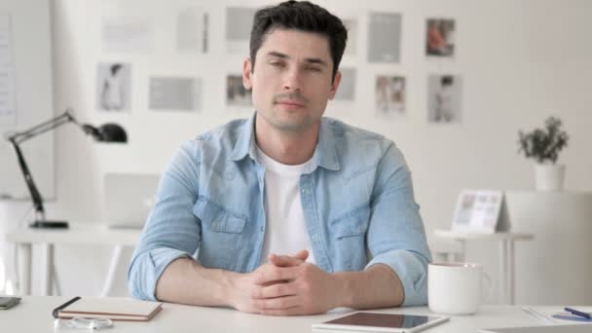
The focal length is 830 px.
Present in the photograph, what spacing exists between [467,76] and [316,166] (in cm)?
312

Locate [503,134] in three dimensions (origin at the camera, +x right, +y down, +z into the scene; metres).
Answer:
(1.20, -0.18, 4.80)

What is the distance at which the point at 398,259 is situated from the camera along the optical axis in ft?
5.46

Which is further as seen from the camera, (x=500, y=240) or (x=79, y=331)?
(x=500, y=240)

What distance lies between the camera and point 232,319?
1.31 m

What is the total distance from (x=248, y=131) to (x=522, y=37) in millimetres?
3293

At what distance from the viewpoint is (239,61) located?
4.78 metres

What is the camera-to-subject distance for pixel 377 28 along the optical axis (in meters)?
4.81

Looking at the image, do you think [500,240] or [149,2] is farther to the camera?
[149,2]

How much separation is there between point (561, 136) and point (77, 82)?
2.67 m

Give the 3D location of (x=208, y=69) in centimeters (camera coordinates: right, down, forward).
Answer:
(-50, -56, 479)

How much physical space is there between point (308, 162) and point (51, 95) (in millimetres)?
3140

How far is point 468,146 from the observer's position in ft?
15.7

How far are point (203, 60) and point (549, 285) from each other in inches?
88.8

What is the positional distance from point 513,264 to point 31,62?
9.26 ft

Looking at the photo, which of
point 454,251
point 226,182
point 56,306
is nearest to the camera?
point 56,306

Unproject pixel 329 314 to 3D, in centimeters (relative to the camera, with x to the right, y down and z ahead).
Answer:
(6, 25, 142)

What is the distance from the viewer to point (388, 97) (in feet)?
15.8

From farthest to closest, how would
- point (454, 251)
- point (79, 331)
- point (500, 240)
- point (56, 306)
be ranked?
point (500, 240) > point (454, 251) > point (56, 306) > point (79, 331)

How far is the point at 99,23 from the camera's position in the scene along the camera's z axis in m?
4.75

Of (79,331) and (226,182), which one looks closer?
(79,331)

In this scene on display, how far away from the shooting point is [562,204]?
4027mm

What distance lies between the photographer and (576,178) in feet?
15.8
